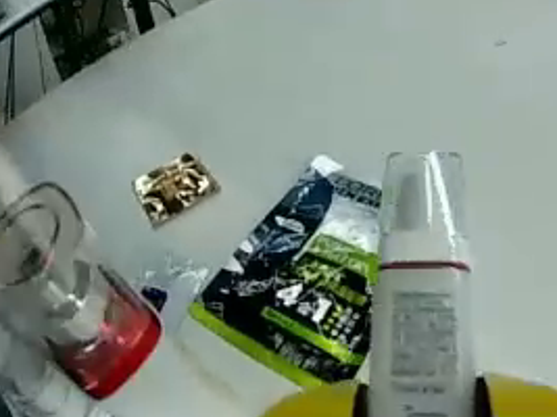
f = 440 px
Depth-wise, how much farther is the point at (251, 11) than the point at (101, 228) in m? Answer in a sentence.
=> The point at (251, 11) is 0.259 m farther back.
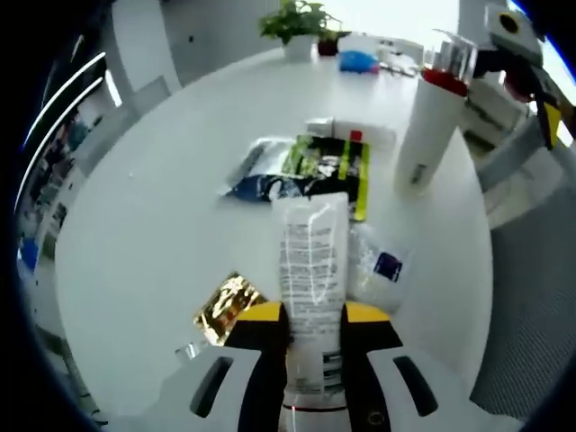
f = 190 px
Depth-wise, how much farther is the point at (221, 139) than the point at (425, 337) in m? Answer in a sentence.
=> The point at (221, 139) is 0.157 m farther back.
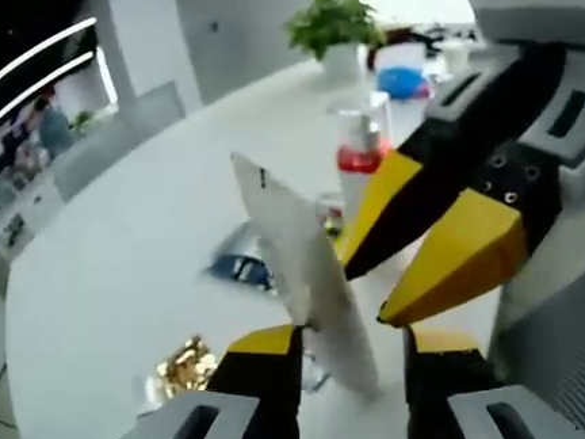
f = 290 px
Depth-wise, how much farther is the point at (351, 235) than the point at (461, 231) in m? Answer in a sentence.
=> The point at (351, 235) is 0.037 m farther back.
